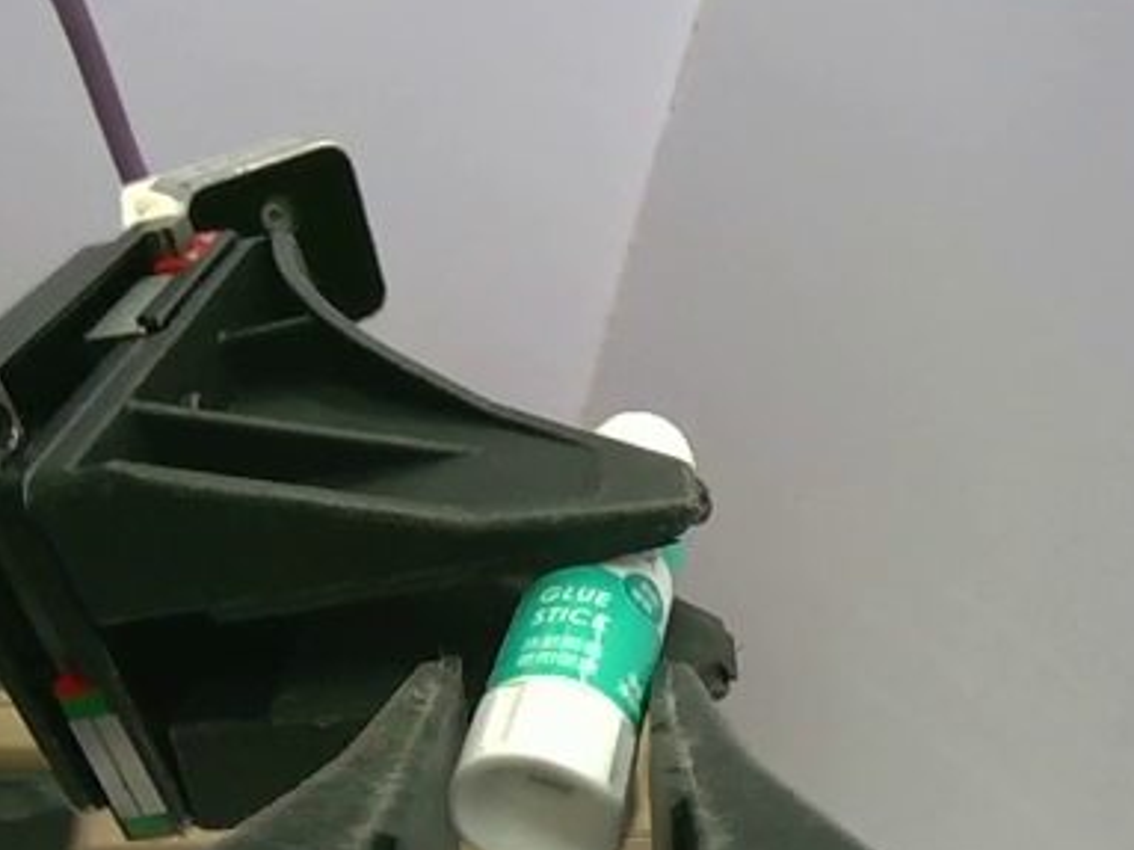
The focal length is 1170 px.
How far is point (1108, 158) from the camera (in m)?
0.572
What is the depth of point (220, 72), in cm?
62.0
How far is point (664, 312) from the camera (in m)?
0.811
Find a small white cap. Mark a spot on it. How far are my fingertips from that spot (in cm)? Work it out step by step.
Where the fingertips would meet: pixel (567, 694), depth ≈ 14.9 cm
Small white cap: pixel (540, 783), depth ≈ 12.3 cm
Forward = object depth - fingertip depth = 12.3 - 14.9 = -2.6 cm
Right of the fingertips ≈ -0.2 cm
Down from the fingertips ≈ 0.6 cm
Total distance = √(forward² + right² + down²) = √((-2.6)² + (-0.2)² + 0.6²) = 2.7 cm
